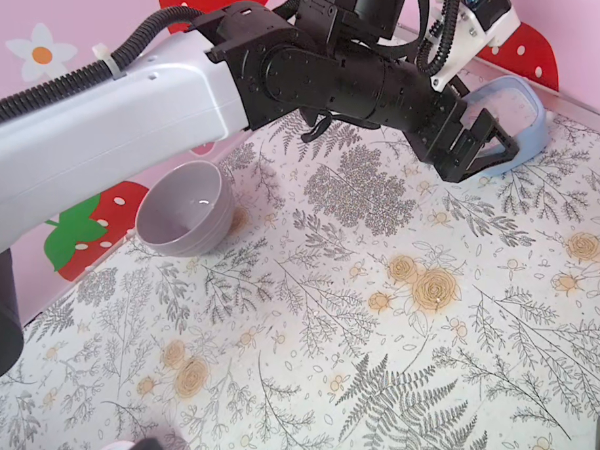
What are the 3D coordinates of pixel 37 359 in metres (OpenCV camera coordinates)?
(-0.310, 0.153, 0.610)

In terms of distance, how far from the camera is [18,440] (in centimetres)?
55.2

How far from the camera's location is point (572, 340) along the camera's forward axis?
33.1cm

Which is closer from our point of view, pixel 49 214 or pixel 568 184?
pixel 49 214

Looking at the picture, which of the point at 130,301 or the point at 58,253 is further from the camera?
the point at 58,253

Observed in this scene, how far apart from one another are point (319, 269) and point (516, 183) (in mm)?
228

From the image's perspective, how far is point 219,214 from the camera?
0.522 metres

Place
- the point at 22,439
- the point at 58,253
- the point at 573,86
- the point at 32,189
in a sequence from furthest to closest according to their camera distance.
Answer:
1. the point at 58,253
2. the point at 22,439
3. the point at 573,86
4. the point at 32,189

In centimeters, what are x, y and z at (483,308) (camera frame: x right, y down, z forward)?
(16.8, 7.1, 38.0)

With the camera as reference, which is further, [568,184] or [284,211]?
[284,211]

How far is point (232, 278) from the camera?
1.766 ft

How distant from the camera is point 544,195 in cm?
40.7

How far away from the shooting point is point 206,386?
47.5 cm

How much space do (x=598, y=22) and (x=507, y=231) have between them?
0.211 metres

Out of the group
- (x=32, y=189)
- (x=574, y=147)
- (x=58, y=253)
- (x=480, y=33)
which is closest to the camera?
(x=32, y=189)

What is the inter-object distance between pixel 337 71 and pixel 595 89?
1.114 ft

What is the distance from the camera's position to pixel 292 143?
2.039 feet

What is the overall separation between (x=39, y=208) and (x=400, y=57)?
0.750 feet

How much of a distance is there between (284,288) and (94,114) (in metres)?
0.293

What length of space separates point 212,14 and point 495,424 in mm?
337

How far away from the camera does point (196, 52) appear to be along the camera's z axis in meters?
0.253

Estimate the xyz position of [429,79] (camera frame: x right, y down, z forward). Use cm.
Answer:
(10.1, -10.4, 32.5)

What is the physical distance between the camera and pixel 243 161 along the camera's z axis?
64.6 cm
